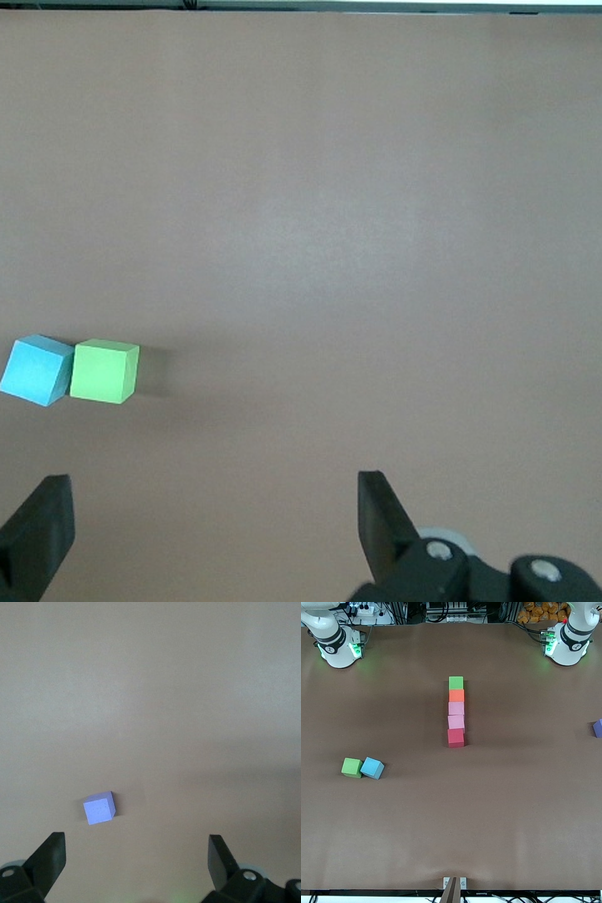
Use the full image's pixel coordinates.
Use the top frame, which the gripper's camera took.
From where the picture was taken, the blue block near <37, 369> is about 21.4 inches away.
To reach the blue block near <37, 369>, the hand has to go left.
